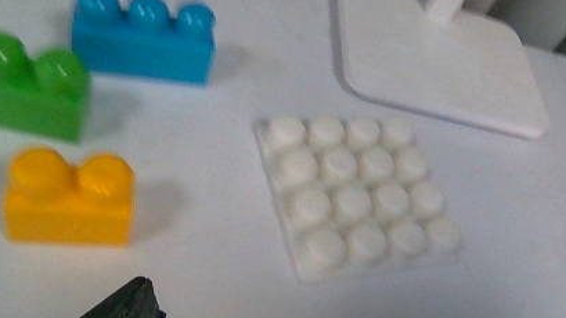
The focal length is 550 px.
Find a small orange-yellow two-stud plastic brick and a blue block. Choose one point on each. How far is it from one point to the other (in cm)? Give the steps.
Small orange-yellow two-stud plastic brick: at (58, 202), depth ~ 28.5 cm
Blue block: at (141, 42), depth ~ 37.7 cm
Gap in the image plane ~ 10.9 cm
Depth gap = 37.7 - 28.5 = 9.2 cm
Straight-line distance = sqrt(gap in the image plane**2 + depth gap**2) = sqrt(10.9**2 + 9.2**2) = 14.3 cm
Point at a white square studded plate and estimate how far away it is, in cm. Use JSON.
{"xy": [360, 208], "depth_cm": 38.0}
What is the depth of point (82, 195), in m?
0.288
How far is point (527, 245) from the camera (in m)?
0.457
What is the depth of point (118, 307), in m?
0.086
